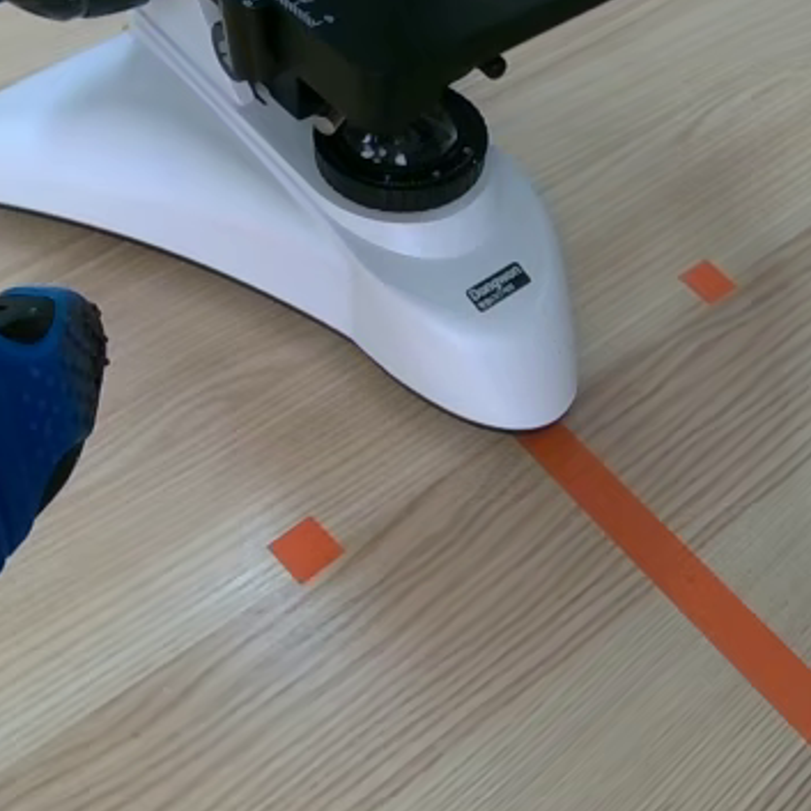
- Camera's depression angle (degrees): 57
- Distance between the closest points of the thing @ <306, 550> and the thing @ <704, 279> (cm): 19.7
